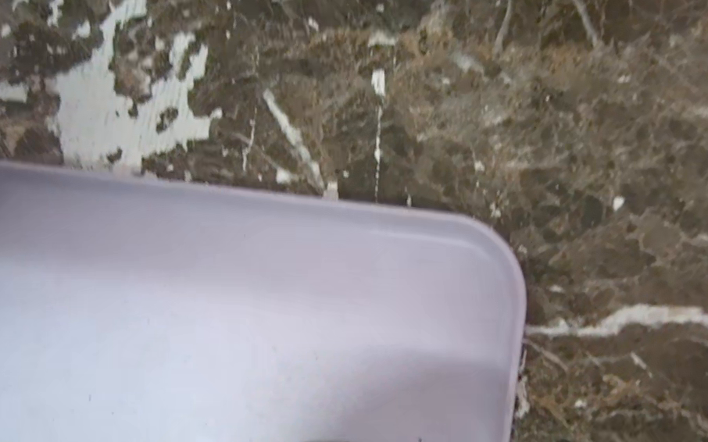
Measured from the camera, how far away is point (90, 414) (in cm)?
27.2

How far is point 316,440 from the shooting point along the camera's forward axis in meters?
0.229

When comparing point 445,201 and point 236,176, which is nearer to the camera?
point 445,201

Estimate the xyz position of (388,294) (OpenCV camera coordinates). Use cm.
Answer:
(1.6, 3.1, 23.3)

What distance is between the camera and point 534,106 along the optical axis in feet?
0.766

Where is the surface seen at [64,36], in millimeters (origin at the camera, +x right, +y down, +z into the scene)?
(-151, -89, 333)

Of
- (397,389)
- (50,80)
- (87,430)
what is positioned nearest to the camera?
(397,389)

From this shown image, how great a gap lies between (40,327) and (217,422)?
0.360ft

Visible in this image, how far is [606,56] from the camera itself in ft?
0.747

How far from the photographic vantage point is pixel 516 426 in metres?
0.204

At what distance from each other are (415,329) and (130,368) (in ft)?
0.469

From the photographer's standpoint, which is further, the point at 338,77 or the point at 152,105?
the point at 152,105

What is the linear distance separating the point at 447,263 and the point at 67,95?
0.226 m

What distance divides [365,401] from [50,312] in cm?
17.2

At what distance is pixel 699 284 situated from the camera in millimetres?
193

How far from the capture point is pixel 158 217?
28.2 centimetres

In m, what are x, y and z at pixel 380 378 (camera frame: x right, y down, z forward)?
(0.012, 0.065, 0.225)

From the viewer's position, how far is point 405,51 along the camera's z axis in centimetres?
26.1

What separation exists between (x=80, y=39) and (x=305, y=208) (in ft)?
0.548

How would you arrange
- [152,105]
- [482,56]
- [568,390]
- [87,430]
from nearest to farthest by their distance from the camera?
[568,390] → [482,56] → [87,430] → [152,105]

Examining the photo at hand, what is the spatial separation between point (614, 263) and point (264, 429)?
169 mm

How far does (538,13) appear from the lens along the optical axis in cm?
24.3

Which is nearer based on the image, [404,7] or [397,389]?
[397,389]
